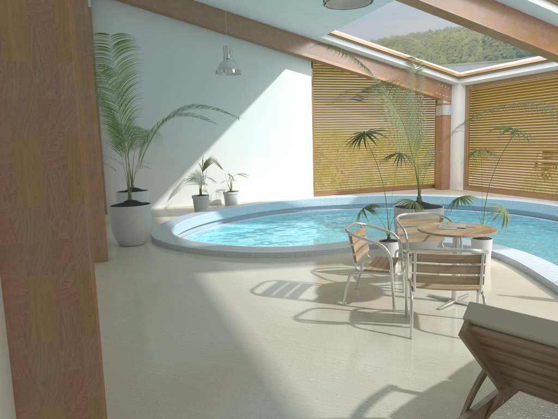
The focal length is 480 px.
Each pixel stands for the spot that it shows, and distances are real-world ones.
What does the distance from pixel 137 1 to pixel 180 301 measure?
8.61 metres

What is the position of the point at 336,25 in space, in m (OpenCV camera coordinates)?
(1.32, -4.22, 11.09)

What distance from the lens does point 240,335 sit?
3981 millimetres

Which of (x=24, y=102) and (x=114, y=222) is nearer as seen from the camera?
(x=24, y=102)

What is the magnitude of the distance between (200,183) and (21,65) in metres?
10.7

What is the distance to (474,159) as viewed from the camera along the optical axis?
554 inches

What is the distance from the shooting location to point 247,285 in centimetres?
536

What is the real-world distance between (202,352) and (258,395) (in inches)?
31.3

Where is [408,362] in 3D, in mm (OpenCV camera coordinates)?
(914, 1079, 3412)

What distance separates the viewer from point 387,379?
3.18 m

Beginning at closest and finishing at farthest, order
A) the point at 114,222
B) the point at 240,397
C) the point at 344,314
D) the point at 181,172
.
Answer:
1. the point at 240,397
2. the point at 344,314
3. the point at 114,222
4. the point at 181,172

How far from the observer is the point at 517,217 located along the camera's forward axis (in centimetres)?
1079

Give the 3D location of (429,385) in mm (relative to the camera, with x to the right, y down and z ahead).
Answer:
(963, 1123, 3088)

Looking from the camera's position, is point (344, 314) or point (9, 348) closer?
point (9, 348)

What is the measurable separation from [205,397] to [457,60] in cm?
1844

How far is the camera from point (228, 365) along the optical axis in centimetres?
344

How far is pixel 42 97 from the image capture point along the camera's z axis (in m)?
1.68

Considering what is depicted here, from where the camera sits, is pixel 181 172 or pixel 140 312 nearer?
pixel 140 312

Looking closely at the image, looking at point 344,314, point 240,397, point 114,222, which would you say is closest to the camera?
point 240,397

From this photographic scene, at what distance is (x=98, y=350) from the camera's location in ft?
6.17

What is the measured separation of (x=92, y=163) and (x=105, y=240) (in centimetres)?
105

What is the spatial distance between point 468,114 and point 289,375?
40.9 feet

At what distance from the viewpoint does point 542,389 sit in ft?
7.04
